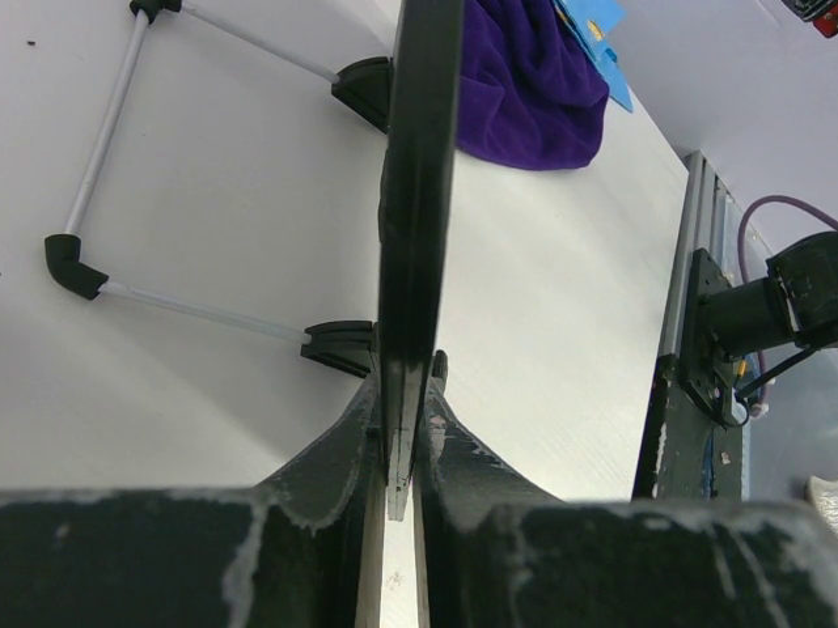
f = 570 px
gripper advance to level with the purple cloth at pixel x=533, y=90 (cm)	33.1
the purple cloth left/right of gripper	right
